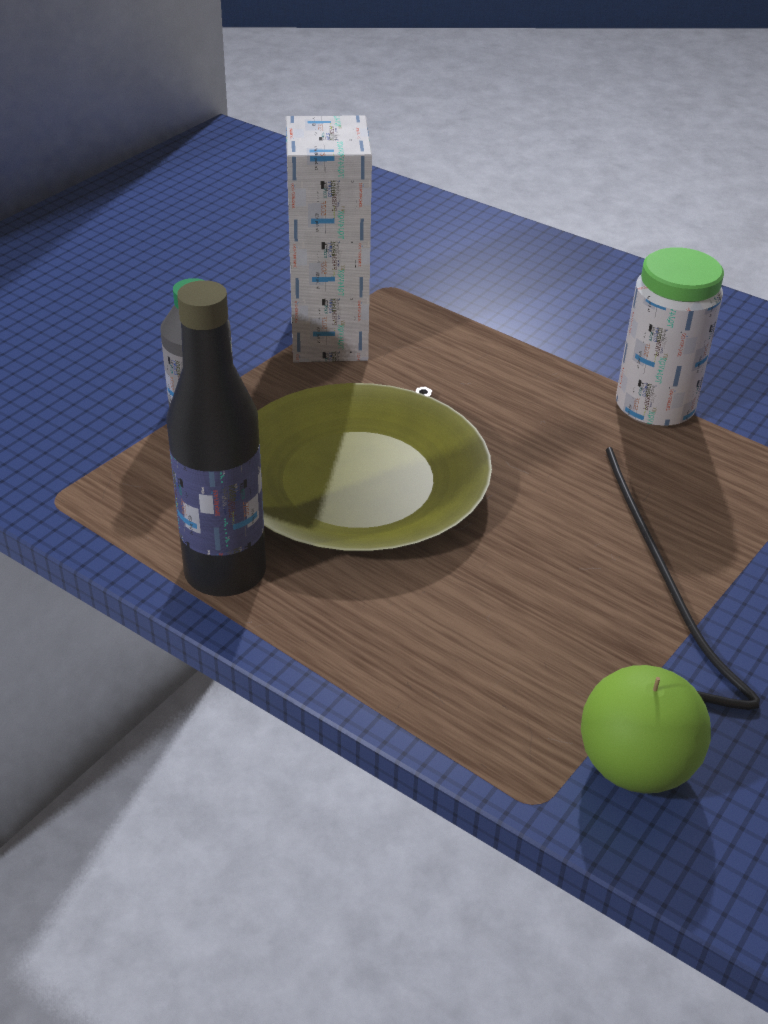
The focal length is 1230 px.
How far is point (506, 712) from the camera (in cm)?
80.7
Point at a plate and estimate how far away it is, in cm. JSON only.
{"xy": [367, 466], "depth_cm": 99.0}
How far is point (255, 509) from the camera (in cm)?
84.8
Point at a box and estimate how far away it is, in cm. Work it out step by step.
Position in the image: (329, 236)
Edge pixels: (329, 116), (329, 361)
Size in pixels = 361 - 116 = 245 px
Physical size: about 20.9 cm
Depth = focal length * physical size / size in pixels = 1230 * 20.9 / 245 = 104.9 cm
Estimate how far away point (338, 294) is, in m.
1.062
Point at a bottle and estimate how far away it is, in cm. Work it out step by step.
Position in the image: (215, 452)
Edge pixels: (169, 443), (258, 433)
Size in pixels = sqrt((258 - 169)^2 + (443 - 433)^2) = 90 px
Physical size: about 5.8 cm
Depth = focal length * physical size / size in pixels = 1230 * 5.8 / 90 = 79.3 cm
